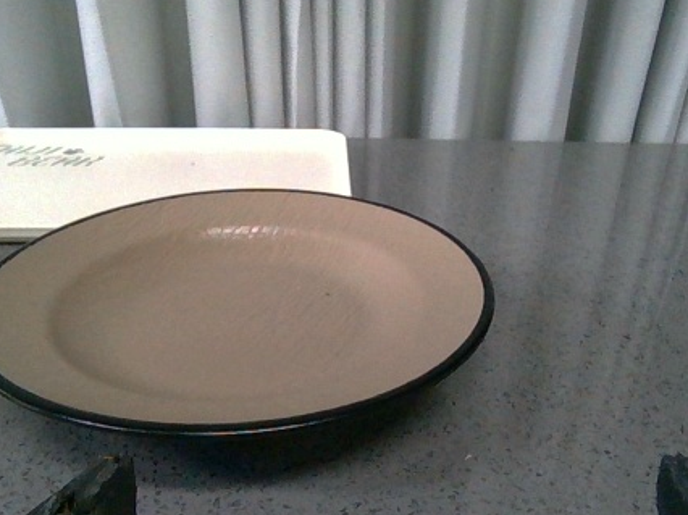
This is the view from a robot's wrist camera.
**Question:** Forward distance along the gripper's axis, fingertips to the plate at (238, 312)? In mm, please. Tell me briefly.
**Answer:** 203 mm along the approach axis.

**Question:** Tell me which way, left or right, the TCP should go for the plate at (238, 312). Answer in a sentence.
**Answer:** The answer is left.

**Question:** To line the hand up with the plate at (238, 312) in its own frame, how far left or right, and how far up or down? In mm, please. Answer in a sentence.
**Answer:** Move 54 mm to the left and 82 mm down.

